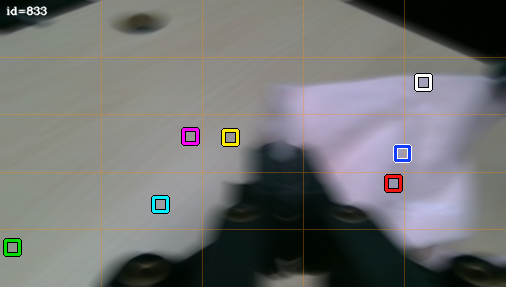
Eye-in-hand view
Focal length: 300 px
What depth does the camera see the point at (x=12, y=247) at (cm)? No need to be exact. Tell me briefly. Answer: Looks like 20 centimeters.
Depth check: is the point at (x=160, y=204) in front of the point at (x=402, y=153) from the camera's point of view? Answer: no
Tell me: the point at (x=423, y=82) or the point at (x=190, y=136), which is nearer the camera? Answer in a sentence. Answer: The point at (x=423, y=82) is nearer the lens.
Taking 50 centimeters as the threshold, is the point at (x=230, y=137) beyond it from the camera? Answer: no
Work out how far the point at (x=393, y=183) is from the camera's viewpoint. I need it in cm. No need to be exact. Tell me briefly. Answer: Approximately 10 centimeters.
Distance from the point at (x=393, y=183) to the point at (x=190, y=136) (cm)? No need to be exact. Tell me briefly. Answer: approx 20 centimeters
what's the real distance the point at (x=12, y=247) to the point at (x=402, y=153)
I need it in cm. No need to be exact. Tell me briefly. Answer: About 24 centimeters, straight-line.
